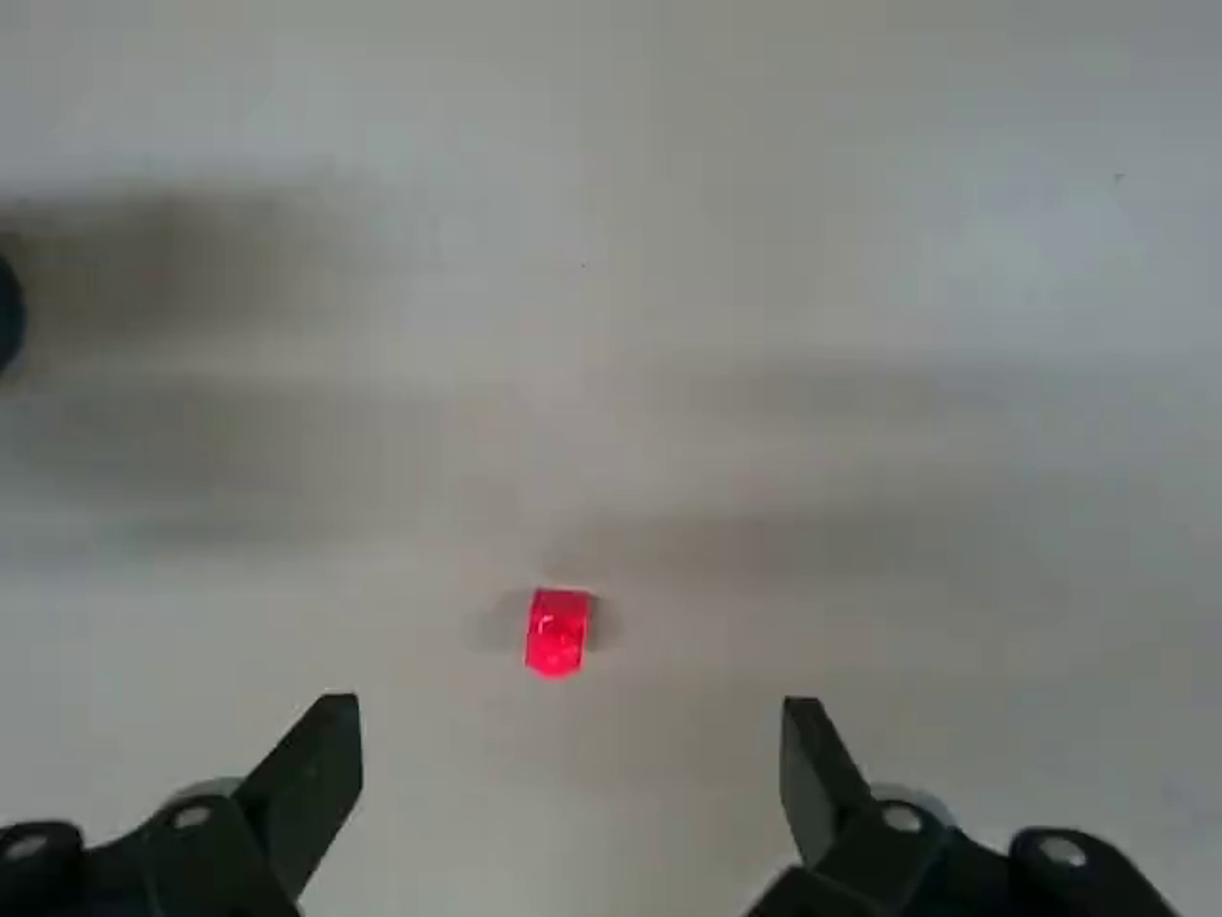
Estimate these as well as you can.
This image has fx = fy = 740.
Quick check: width of the red block?
-> 3.2 cm.
Check the length of the red block.
A: 17.9 cm B: 9.3 cm C: 4.8 cm
-> C
